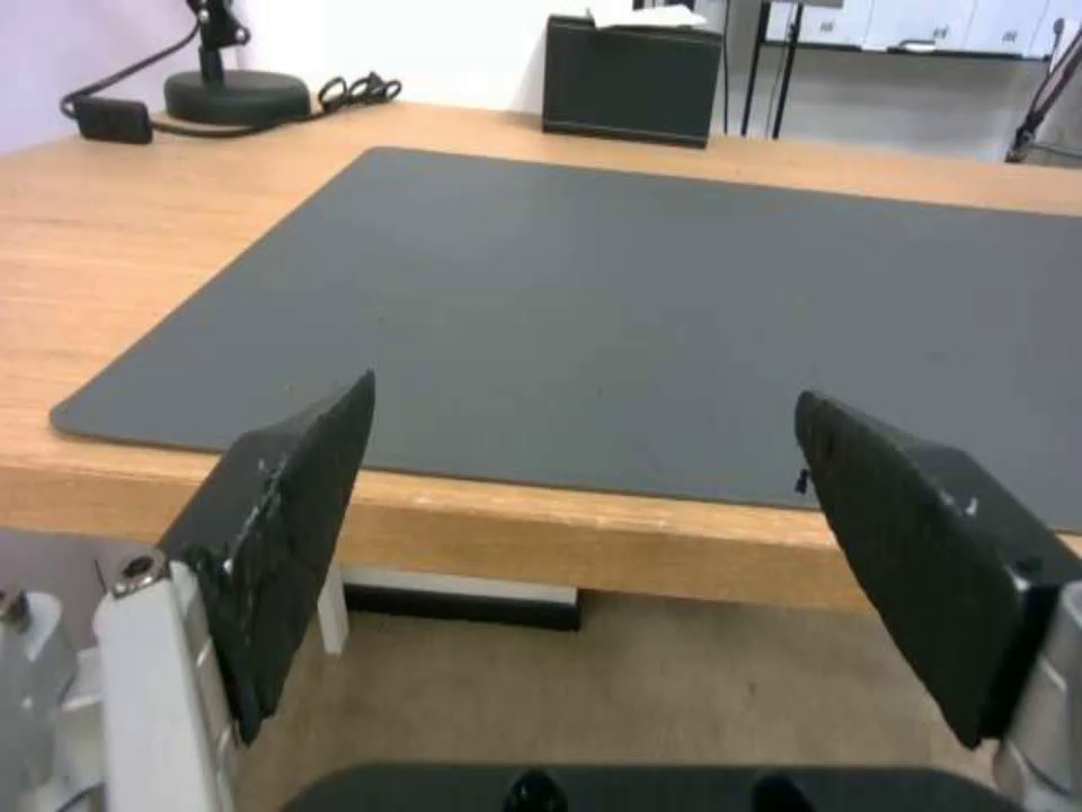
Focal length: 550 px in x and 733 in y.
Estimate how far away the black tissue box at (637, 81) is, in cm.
64.9
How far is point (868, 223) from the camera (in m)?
0.470
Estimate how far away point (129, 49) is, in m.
0.747
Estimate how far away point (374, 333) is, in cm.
28.3
